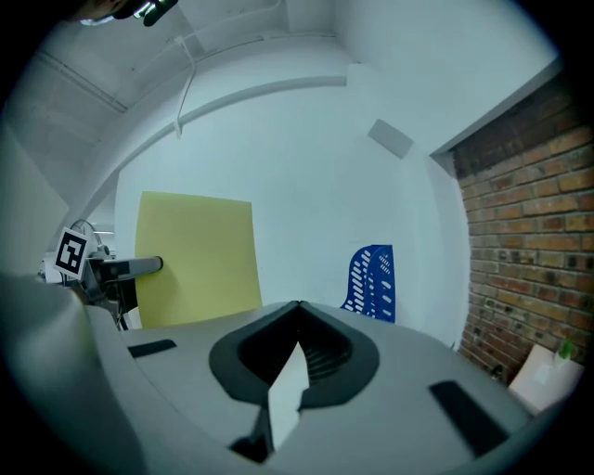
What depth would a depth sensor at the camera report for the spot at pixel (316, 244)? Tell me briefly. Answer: Somewhere near 64.0 centimeters.
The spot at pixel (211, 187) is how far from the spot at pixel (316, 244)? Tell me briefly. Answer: Just about 63.8 centimeters.
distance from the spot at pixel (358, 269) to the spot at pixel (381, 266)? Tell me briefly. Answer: Looks like 7.6 centimeters.
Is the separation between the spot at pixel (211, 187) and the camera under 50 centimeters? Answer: no
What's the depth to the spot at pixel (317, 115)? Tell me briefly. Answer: It's roughly 65.8 centimeters from the lens.
